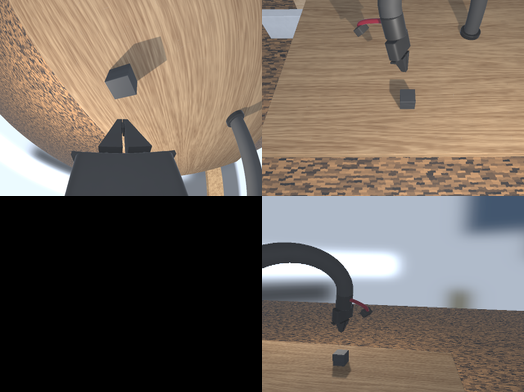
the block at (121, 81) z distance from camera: 245 millimeters
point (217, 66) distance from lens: 250 millimeters
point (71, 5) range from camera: 178 millimeters
